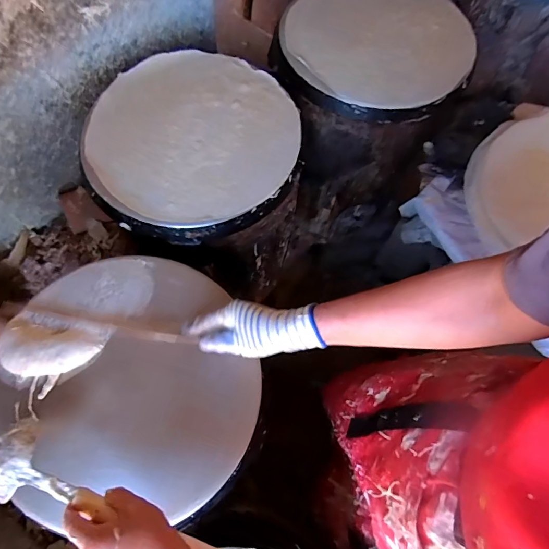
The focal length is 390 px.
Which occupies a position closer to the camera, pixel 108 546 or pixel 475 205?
pixel 108 546

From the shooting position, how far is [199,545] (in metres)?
0.364

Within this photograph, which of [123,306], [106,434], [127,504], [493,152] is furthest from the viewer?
[493,152]

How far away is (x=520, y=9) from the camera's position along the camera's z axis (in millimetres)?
1744

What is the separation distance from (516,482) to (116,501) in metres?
0.351

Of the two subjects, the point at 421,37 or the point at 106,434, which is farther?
the point at 421,37

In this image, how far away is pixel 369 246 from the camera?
1402mm

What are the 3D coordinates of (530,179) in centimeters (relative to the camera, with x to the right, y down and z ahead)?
(49.2, -17.9, 82.9)

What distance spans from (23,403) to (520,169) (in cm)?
96.4

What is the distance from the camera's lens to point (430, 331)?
397 mm

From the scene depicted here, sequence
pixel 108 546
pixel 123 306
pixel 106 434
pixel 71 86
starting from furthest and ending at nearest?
pixel 71 86 → pixel 123 306 → pixel 106 434 → pixel 108 546

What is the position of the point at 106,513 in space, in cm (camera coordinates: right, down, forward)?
(-17.2, 24.4, 37.1)

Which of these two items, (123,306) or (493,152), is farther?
(493,152)

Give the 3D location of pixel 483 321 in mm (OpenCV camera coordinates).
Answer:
(184, 45, 369)

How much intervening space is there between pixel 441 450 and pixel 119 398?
38.6 centimetres

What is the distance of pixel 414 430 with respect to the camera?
17.57 inches

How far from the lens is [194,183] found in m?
0.642

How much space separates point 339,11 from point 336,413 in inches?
30.46

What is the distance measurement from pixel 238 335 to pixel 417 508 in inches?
10.16

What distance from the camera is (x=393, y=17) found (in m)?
0.843

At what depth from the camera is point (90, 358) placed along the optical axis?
0.507 m

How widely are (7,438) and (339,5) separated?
3.095 feet

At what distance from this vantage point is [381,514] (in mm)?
448
